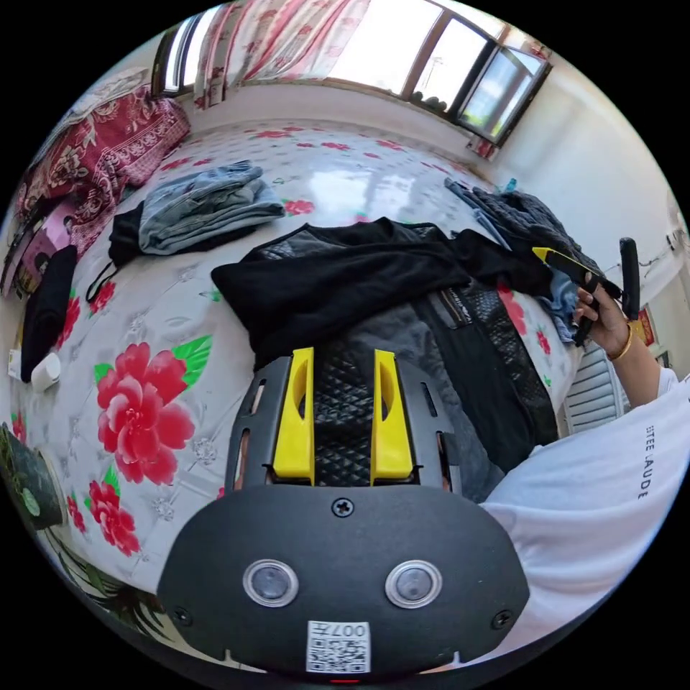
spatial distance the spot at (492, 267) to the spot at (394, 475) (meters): 0.569
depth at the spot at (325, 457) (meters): 0.214
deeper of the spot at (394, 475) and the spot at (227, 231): spot at (227, 231)
